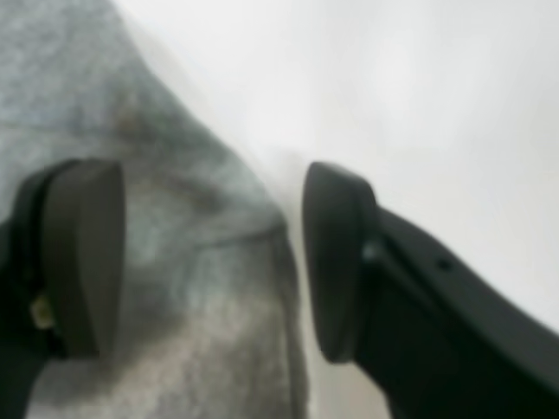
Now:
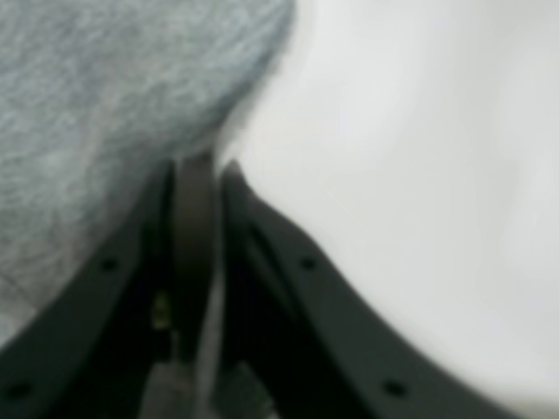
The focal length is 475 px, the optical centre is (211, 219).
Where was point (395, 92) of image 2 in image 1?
[171, 39]
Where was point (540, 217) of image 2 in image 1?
[291, 136]
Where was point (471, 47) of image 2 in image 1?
out of view
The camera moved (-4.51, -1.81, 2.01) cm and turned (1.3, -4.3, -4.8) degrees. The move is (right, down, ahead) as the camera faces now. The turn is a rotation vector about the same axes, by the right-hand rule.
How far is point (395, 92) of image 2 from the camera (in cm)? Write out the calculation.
Same point in image 1: (171, 39)
Lens distortion: small
Corrected for the turn = (171, 39) rotated by (-1.3, 4.3, 4.8) degrees = (221, 50)
Parallax in x = 221 − 395 = -174 px
Pixels from centre = 221 − 211 = 10 px
Depth = (focal length × move right − pixels from centre × move ahead) ÷ parallax = (475 × (-4.51) − 10 × 2.01) ÷ (-174) = (-2142.25 − 20.1) ÷ (-174) = -2162.35 ÷ (-174) = 12.4 cm
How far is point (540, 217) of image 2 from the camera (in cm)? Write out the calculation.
Same point in image 1: (291, 136)
Lens distortion: small
Corrected for the turn = (291, 136) rotated by (-1.3, 4.3, 4.8) degrees = (334, 154)
Parallax in x = 334 − 540 = -206 px
Pixels from centre = 334 − 211 = 123 px
Depth = (focal length × move right − pixels from centre × move ahead) ÷ parallax = (475 × (-4.51) − 123 × 2.01) ÷ (-206) = (-2142.25 − 247.23) ÷ (-206) = -2389.48 ÷ (-206) = 11.6 cm
